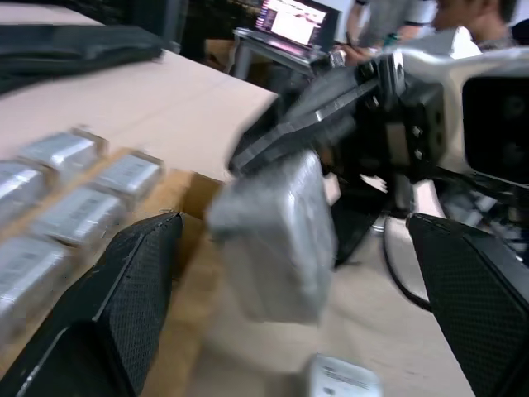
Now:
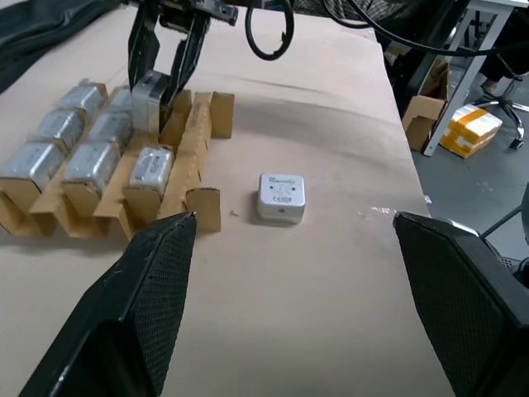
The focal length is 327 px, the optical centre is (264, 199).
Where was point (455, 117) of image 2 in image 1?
hidden
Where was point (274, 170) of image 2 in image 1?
[320, 335]
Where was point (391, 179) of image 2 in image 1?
hidden
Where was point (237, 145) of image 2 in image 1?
hidden
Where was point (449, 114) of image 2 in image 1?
hidden
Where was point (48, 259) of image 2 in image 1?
out of view
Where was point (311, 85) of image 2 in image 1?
hidden
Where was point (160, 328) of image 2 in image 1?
on the gripper
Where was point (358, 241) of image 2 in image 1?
out of view
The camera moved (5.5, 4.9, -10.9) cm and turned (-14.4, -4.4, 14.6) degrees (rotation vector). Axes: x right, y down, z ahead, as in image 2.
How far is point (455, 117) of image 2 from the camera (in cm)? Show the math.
In image 1: hidden, so can't triangulate
Depth ≈ 148.7 cm
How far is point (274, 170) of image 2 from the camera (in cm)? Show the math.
In image 1: (320, 335)
Lens distortion: small
Without the rotation = (320, 335) rotated by (14.4, 4.4, -14.6) degrees = (363, 228)
Disparity in x = 363 - 274 = 89 px
Pixels from centre = 363 - 264 = 99 px
Depth = (focal length * move right - pixels from centre * move ahead) / disparity = (327 * 5.5 - 99 * (-10.9)) / 89 = (1798.5 - (-1079.1)) / 89 = 2877.6 / 89 = 32.3 cm
